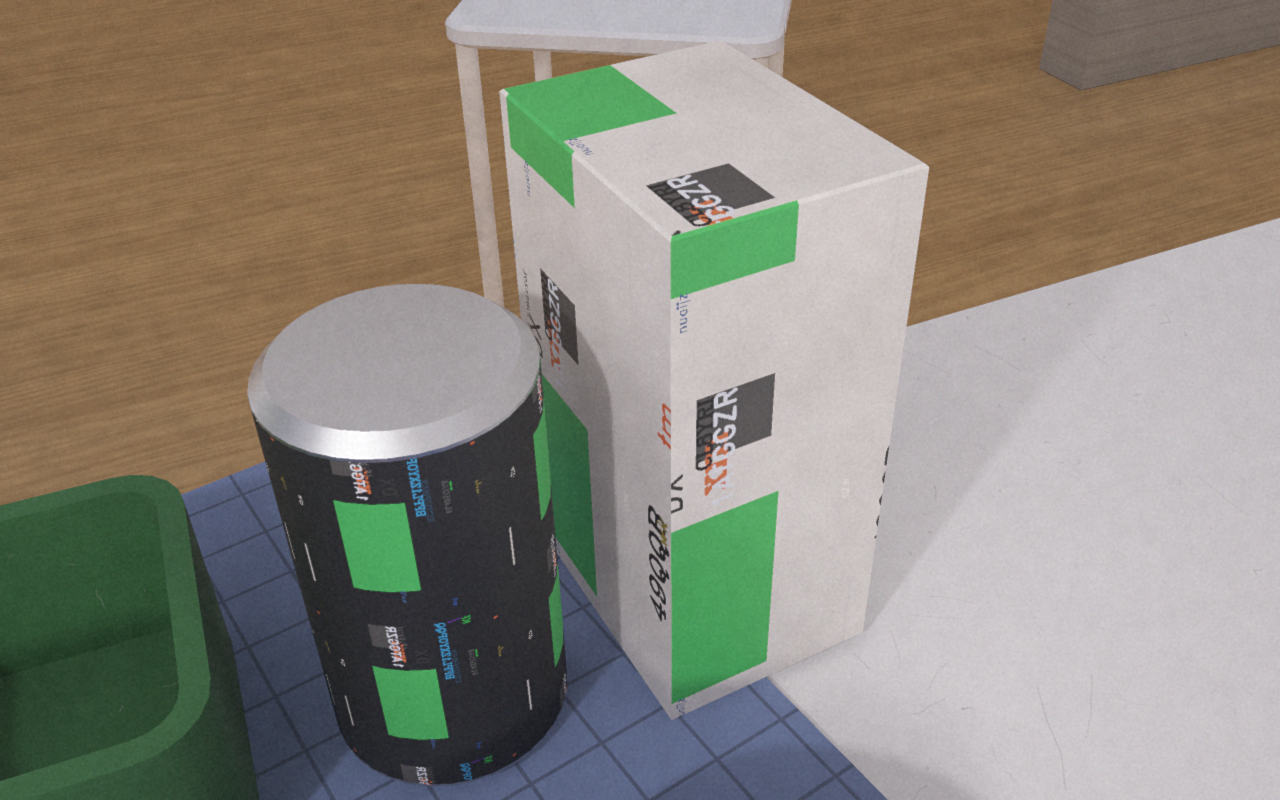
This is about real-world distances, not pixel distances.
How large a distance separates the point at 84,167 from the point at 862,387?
90.04 inches

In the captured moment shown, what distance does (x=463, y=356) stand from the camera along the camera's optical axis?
0.27 metres

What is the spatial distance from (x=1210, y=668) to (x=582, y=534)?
0.621ft

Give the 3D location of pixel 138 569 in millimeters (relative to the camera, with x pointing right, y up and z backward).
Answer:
(-146, -49, -345)

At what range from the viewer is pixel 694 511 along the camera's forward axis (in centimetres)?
29.0

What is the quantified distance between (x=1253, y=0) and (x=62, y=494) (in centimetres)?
275.9

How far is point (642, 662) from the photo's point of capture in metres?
0.34

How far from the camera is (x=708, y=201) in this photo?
0.829 ft

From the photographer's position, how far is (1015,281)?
73.56 inches

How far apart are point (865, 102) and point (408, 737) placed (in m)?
2.29

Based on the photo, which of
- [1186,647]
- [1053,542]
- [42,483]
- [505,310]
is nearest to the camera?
[505,310]

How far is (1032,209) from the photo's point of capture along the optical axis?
205.2cm

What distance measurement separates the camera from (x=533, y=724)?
1.045ft

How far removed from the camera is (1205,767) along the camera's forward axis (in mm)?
322

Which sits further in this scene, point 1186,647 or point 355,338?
point 1186,647

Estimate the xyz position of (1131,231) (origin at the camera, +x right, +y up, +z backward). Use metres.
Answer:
(0.823, 0.282, -1.986)

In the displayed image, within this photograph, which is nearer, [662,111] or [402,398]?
[402,398]
